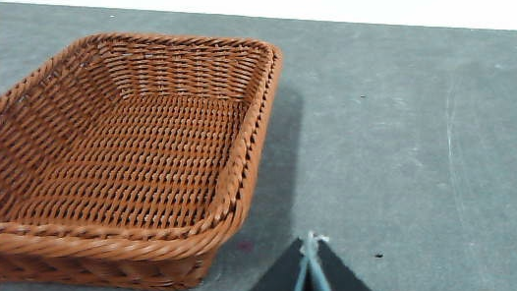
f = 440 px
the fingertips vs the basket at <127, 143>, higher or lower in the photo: Lower
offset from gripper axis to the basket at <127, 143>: Left by 154 millimetres; down by 46 millimetres
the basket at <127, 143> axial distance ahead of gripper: 234 millimetres
